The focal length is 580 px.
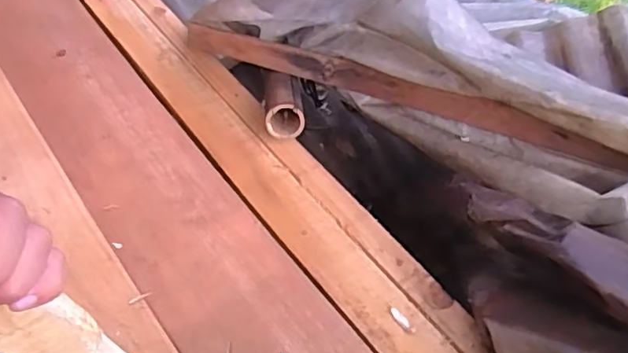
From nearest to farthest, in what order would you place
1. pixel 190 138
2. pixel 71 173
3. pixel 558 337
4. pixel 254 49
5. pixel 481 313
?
pixel 558 337
pixel 481 313
pixel 71 173
pixel 190 138
pixel 254 49

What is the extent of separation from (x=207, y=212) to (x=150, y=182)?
0.109 metres

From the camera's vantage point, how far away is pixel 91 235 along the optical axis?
79.3 cm

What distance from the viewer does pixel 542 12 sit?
47.92 inches

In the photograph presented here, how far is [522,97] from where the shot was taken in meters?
0.824

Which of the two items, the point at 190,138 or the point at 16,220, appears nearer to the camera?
the point at 16,220

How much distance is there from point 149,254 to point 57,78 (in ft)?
1.459

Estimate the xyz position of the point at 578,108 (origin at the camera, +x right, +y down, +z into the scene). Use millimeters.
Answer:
(358, -92, 815)

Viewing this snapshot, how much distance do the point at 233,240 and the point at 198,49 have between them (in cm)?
45.2

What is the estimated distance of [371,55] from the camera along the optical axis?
3.161 ft

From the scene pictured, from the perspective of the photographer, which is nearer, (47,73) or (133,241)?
(133,241)

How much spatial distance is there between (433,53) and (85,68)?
62.4cm

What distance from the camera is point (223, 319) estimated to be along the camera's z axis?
739 mm

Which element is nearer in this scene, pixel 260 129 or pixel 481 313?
pixel 481 313

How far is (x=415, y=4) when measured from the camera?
2.862ft

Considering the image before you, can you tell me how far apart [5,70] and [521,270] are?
93.9 centimetres

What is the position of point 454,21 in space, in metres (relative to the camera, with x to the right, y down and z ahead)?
(0.211, -0.236, 0.903)

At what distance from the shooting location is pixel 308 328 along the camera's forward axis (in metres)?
0.747

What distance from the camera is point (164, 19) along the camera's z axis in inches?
47.23

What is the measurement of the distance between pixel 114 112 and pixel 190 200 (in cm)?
23.8

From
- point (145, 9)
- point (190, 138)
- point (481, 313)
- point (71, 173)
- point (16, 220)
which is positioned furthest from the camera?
point (145, 9)

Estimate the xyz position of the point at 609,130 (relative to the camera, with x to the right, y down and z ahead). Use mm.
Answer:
(402, -63, 822)

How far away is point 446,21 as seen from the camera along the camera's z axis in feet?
2.927
